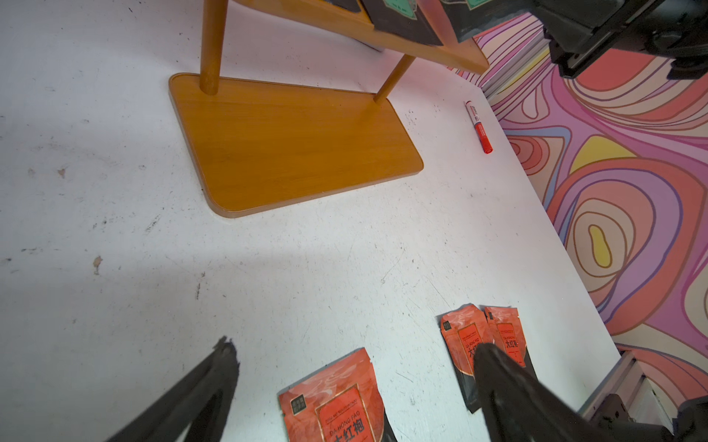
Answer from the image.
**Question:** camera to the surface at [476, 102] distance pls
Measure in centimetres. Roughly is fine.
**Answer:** Depth: 67 centimetres.

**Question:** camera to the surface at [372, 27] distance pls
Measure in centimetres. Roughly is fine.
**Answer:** The depth is 15 centimetres.

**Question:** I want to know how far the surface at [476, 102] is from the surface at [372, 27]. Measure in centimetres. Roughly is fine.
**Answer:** I'd say 64 centimetres.

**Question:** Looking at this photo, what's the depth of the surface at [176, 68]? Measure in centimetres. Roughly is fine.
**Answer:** That's 23 centimetres.

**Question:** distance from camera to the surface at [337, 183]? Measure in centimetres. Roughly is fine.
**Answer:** Its depth is about 27 centimetres.

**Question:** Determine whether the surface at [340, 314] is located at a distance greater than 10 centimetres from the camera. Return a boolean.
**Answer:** true

